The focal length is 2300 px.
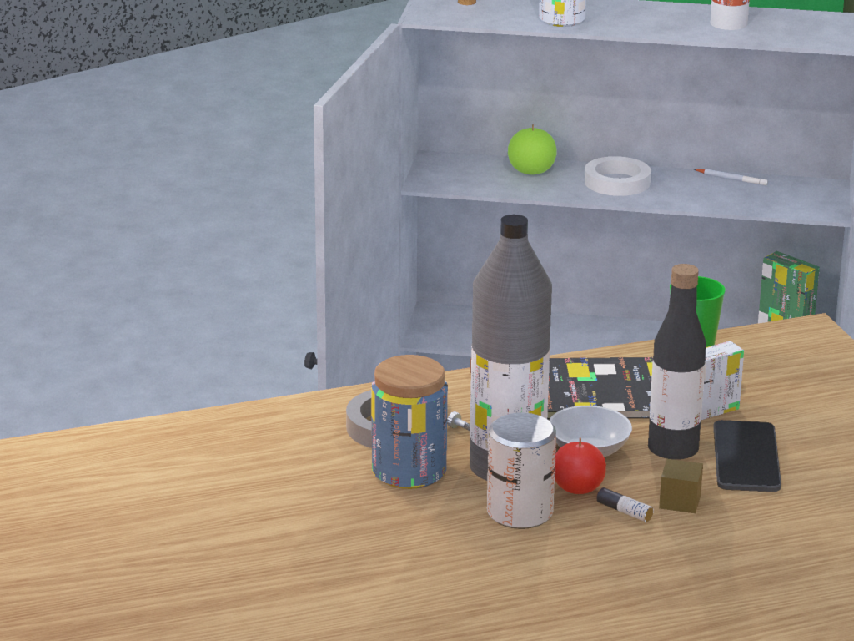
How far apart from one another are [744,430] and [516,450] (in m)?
0.363

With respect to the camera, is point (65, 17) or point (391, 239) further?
point (65, 17)

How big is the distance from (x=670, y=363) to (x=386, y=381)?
32.9cm

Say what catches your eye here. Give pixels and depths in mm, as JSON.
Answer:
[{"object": "jar", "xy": [409, 421], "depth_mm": 2560}, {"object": "can", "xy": [521, 470], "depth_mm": 2494}]

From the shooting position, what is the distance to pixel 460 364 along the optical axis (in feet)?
13.658

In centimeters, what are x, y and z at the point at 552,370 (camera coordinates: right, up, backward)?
(15.5, -6.1, -283.9)

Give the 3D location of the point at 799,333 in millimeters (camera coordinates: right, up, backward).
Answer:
(480, -17, -2957)

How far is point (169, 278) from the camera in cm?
487.5

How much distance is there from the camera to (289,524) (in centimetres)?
253.8

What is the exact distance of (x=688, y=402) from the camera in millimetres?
2638

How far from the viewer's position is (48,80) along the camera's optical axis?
231.90 inches

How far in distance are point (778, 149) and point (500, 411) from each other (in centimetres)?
145.6

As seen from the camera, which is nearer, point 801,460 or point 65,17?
point 801,460

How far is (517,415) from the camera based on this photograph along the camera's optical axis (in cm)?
253.7

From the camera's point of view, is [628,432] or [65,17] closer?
[628,432]

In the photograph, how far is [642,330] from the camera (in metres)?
4.028

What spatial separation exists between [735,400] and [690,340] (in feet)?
0.624

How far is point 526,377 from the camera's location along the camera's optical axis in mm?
2558
